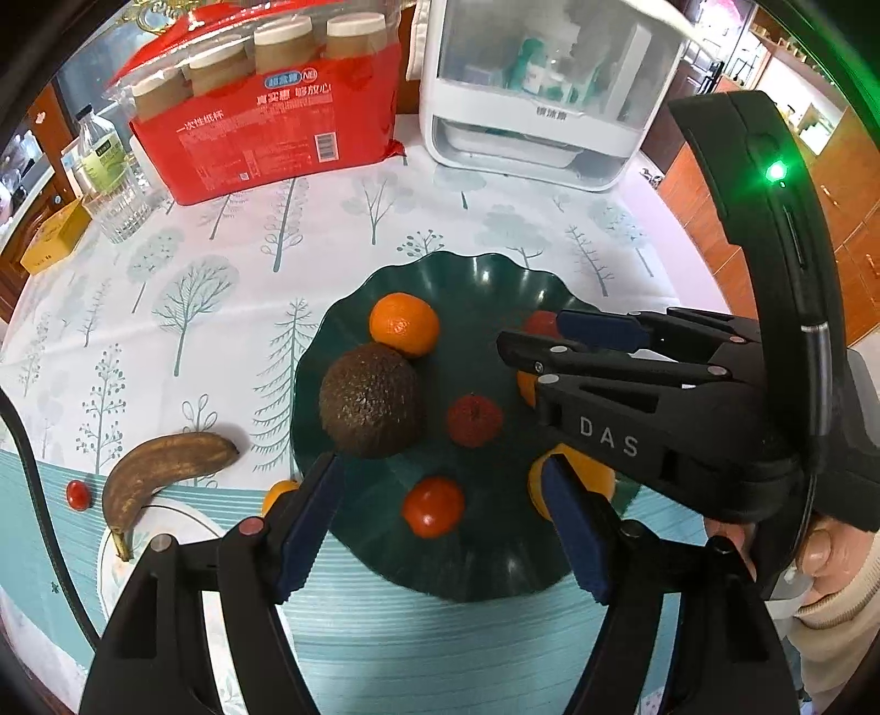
[request] Reading across the image the way English is read, which one comes earlier, the brown banana or the red lychee-like fruit seen at column 474, row 419?
[A] the red lychee-like fruit
[B] the brown banana
[reply] B
[request] Which side of the red lychee-like fruit seen at column 474, row 419, left or right, should a spoon go if it must sit between the red lychee-like fruit seen at column 474, row 419 and the brown banana in the picture?
[A] right
[B] left
[reply] B
